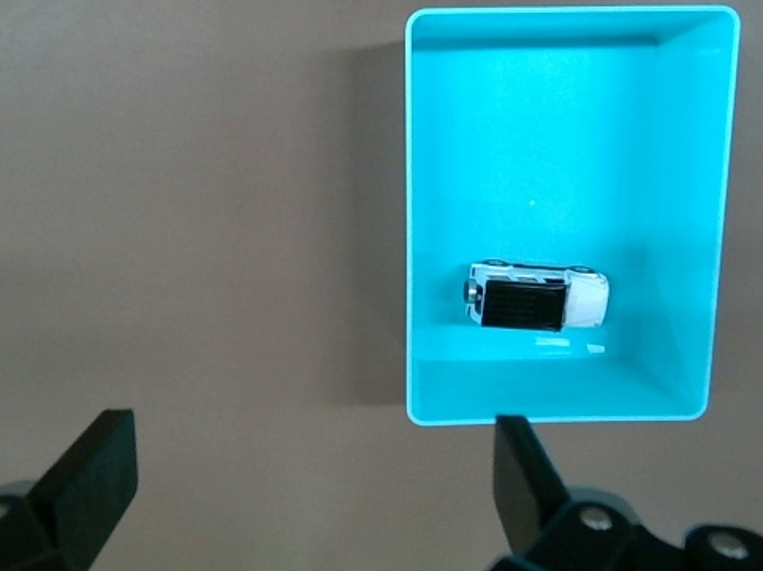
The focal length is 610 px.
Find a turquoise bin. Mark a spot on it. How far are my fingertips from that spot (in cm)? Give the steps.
Where the fingertips would meet: pixel (319, 427), depth ≈ 16.4 cm
Turquoise bin: pixel (569, 130), depth ≈ 53.8 cm
Forward = object depth - fingertip depth = 53.8 - 16.4 = 37.4 cm
Right of the fingertips ≈ 19.5 cm
Down from the fingertips ≈ -12.5 cm
Straight-line distance = √(forward² + right² + down²) = √(37.4² + 19.5² + (-12.5)²) = 44.0 cm
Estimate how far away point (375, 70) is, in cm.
52.9
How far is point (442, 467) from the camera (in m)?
0.585
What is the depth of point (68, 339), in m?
0.567
